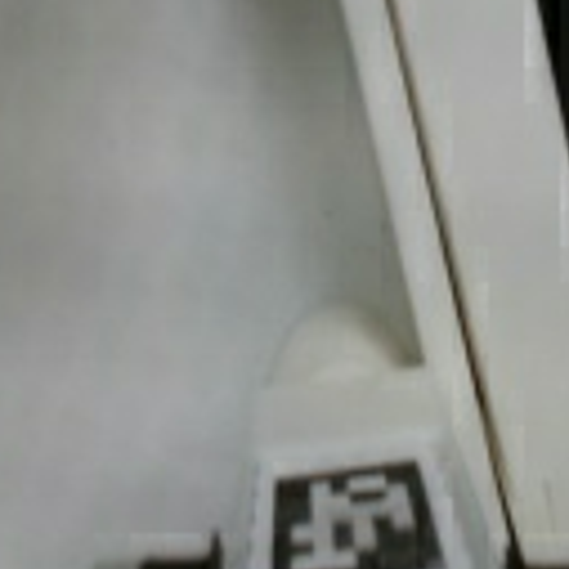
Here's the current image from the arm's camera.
The slab @ x=33, y=194 lies at roughly 5.8 inches from the camera.
In this image, the depth of pixel x=427, y=73 is roughly 4.5 inches.
Measured from the camera, pixel x=253, y=253 is 5.7 inches away.
Measured from the camera, the farther of pixel x=544, y=172 and pixel x=320, y=208 is pixel x=320, y=208.
The estimated depth of pixel x=320, y=114 from the camera is 5.5 inches.
Pixel x=338, y=132 sits 5.5 inches from the camera.
Looking through the camera, pixel x=73, y=271 is about 5.8 inches away.
Pixel x=427, y=73 and the slab @ x=33, y=194 are 3.2 inches apart.
